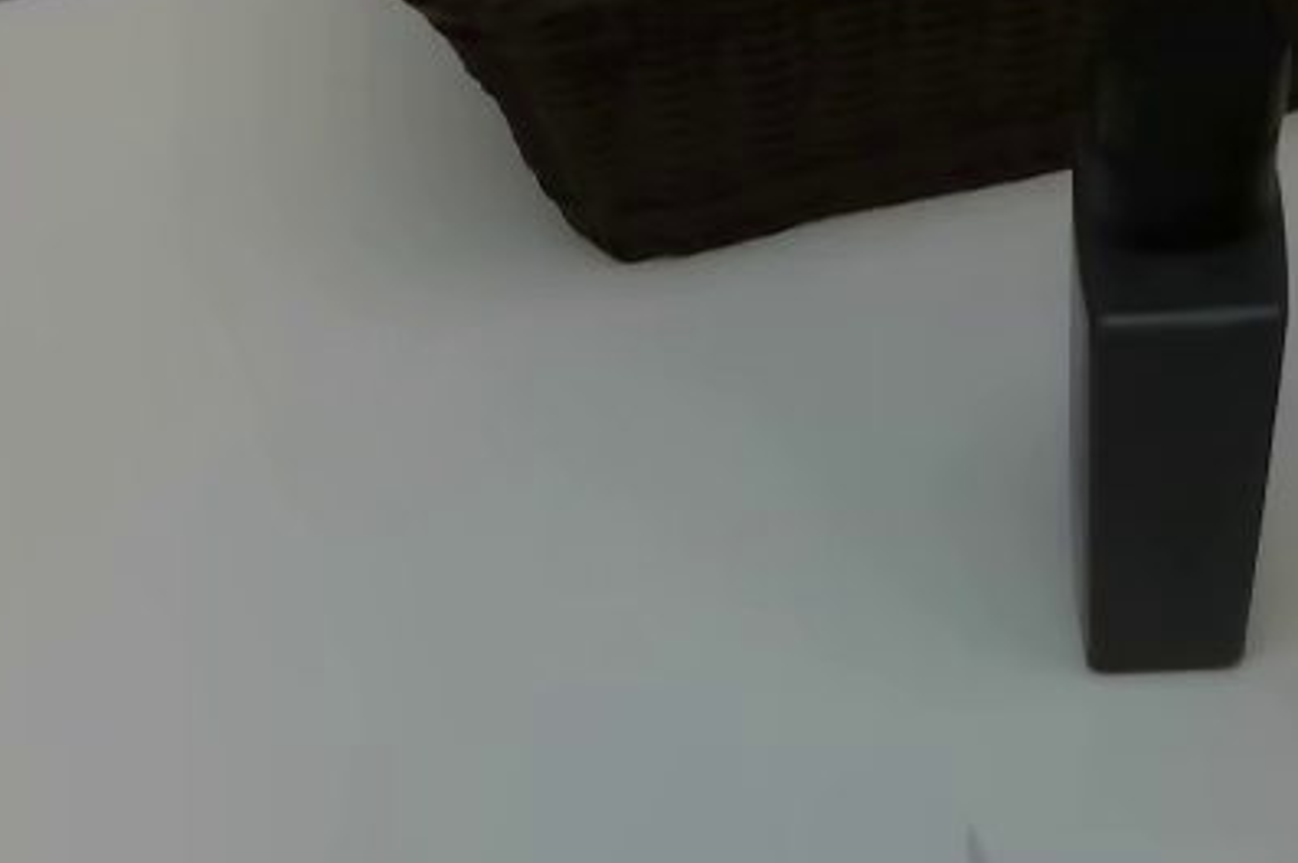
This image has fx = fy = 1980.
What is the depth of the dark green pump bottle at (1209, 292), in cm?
33.6
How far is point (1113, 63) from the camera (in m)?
0.331
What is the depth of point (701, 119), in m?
0.477
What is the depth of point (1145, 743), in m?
0.416
